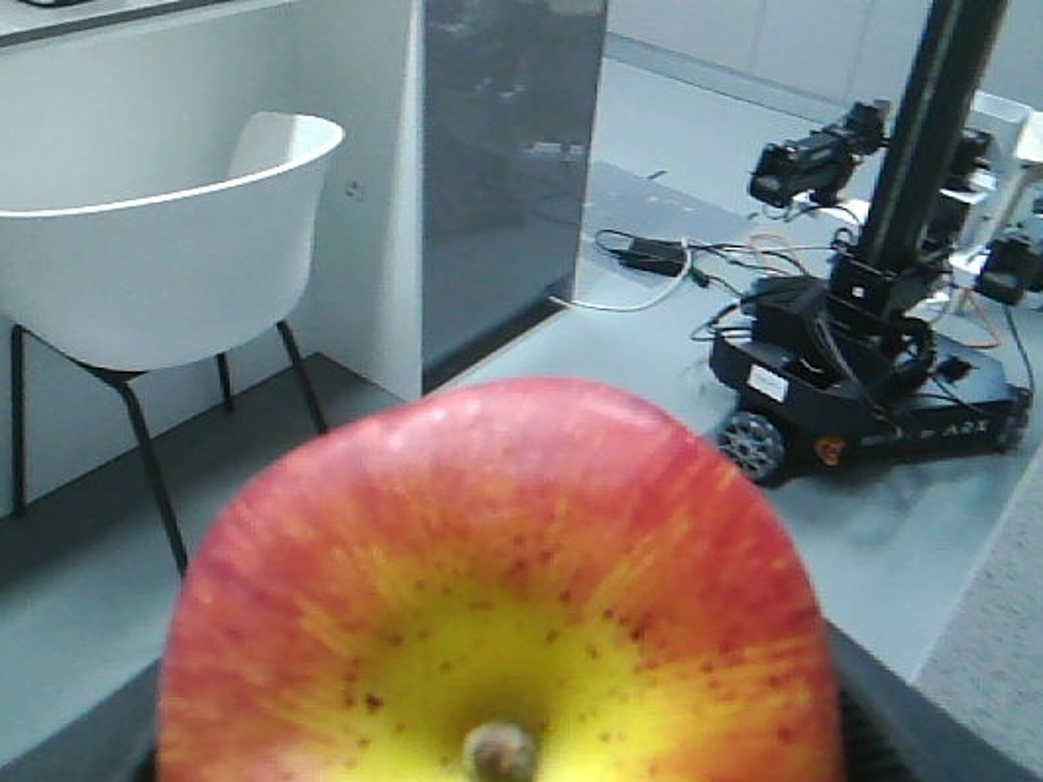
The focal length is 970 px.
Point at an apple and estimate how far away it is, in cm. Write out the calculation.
Position in the image: (499, 688)
Opposite edges: (164, 661), (829, 661)
Size in the image = 829 - 164 = 665 px
Real size: about 6.0 cm
Depth = focal length * real size / size in the image = 970 * 6.0 / 665 = 8.8 cm
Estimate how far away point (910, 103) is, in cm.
180.1
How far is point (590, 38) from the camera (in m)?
2.09
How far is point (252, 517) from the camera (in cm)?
9.1
